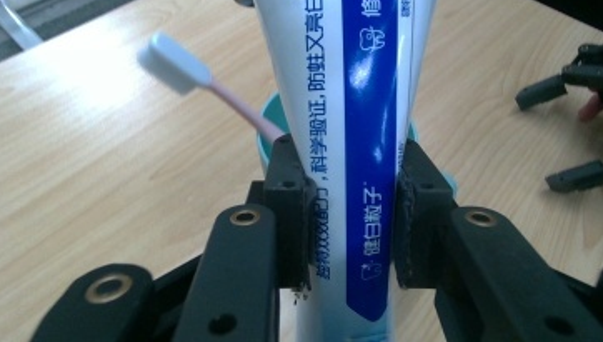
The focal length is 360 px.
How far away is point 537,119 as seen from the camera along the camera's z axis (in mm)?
336

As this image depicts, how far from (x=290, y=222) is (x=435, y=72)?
337 millimetres

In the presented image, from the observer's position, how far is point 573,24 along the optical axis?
1.372 feet

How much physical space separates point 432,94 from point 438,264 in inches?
11.89

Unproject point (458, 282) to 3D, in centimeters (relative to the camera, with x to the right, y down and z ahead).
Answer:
(3.2, 2.2, 7.1)

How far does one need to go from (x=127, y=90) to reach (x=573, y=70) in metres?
0.400

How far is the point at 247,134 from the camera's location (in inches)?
12.52

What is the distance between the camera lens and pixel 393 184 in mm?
88

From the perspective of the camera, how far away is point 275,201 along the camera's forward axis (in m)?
0.080

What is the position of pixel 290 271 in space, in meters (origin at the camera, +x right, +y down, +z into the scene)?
(-0.002, 0.023, 0.084)

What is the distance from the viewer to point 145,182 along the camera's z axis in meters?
0.291

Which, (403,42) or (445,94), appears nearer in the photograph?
(403,42)

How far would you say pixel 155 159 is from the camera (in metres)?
0.302

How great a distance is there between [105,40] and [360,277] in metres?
0.391

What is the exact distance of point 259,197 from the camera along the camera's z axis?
9.3cm

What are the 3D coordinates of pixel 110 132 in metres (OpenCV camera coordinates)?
(-0.162, -0.033, 0.315)

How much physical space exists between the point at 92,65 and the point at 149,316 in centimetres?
36.6

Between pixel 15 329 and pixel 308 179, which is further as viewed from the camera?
pixel 15 329

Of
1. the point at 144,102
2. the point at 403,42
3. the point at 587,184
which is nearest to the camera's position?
the point at 403,42

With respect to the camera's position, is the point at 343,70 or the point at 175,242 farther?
the point at 175,242

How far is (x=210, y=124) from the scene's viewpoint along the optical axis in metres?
0.323

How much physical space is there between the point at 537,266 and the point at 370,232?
38mm

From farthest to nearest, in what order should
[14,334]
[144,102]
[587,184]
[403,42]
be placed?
[144,102], [587,184], [14,334], [403,42]
